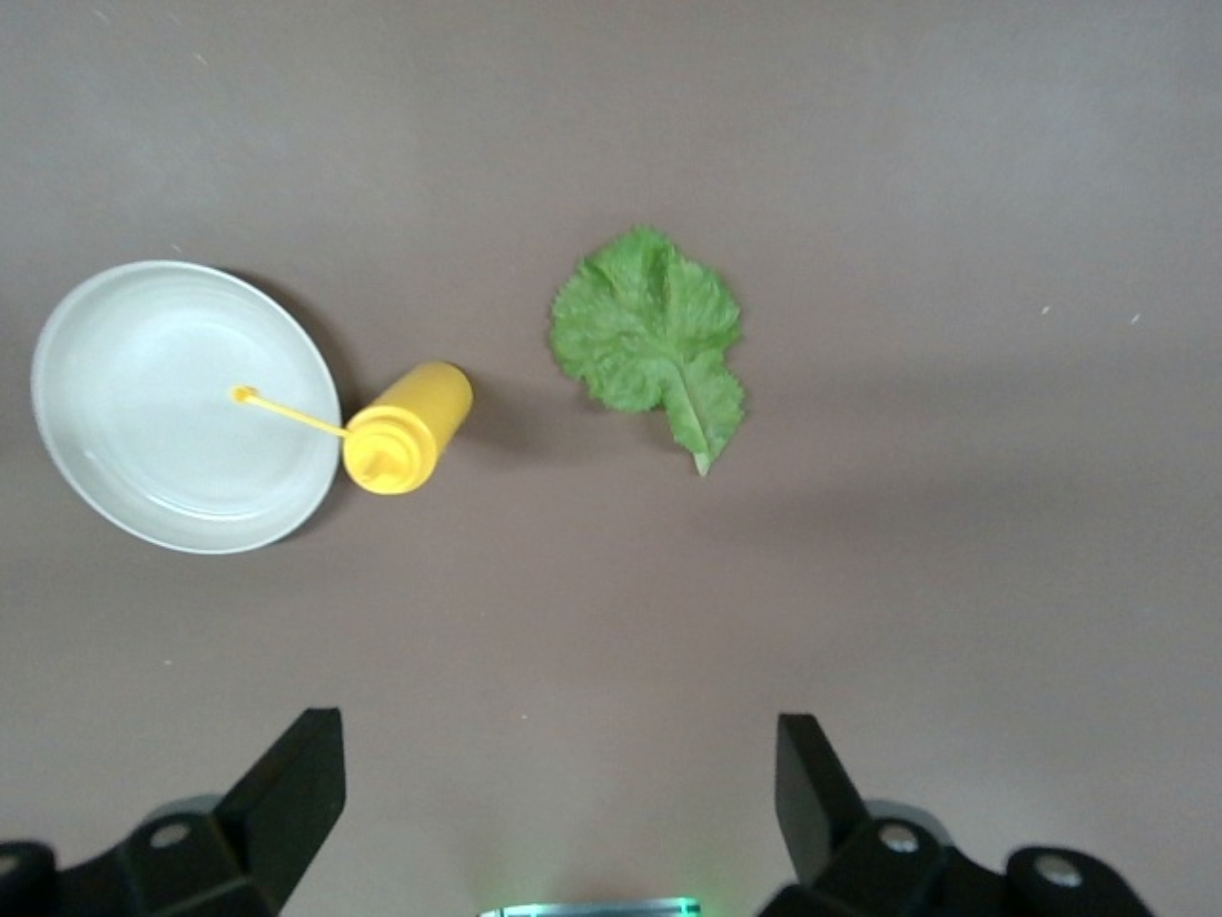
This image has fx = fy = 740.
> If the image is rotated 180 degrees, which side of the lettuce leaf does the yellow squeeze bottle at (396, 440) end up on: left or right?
right
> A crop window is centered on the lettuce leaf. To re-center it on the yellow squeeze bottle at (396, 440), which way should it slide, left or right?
left
